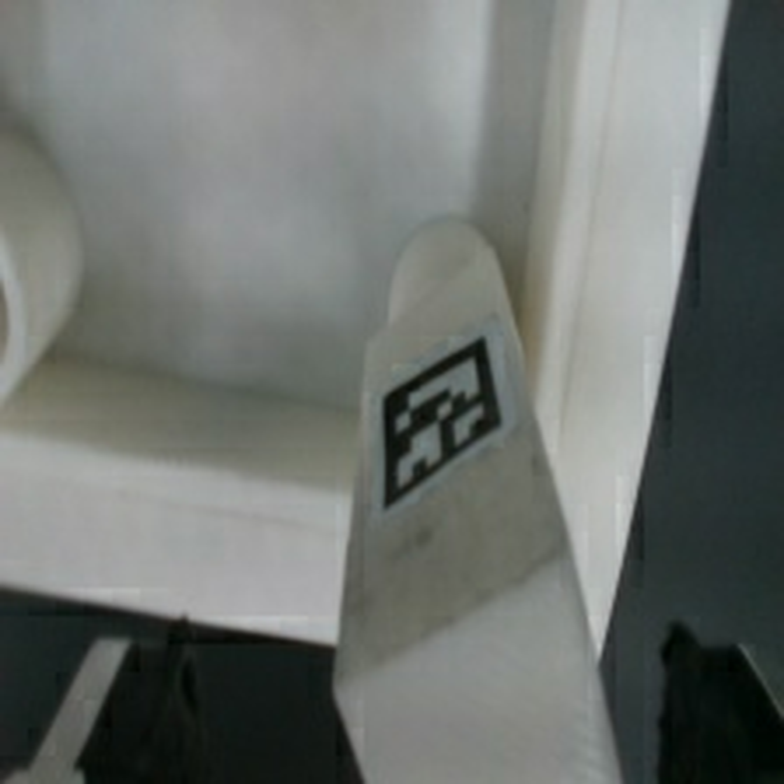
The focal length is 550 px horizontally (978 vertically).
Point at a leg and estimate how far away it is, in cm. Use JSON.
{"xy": [449, 526], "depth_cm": 7.9}
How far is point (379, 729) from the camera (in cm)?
7.2
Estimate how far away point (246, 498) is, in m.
0.14
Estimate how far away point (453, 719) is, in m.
0.07
